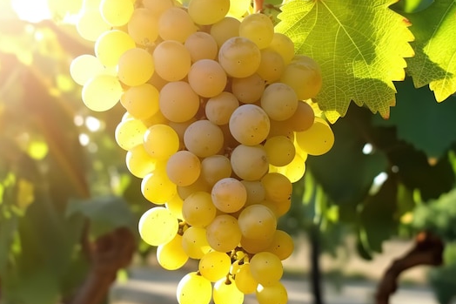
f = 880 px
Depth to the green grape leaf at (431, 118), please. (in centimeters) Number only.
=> 65.2
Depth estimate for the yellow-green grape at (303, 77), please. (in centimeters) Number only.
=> 37.2
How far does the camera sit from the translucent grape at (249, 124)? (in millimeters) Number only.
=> 353
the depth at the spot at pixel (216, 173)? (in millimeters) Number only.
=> 361
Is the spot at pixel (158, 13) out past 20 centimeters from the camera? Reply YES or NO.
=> YES
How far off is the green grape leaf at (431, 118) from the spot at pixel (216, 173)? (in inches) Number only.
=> 13.1
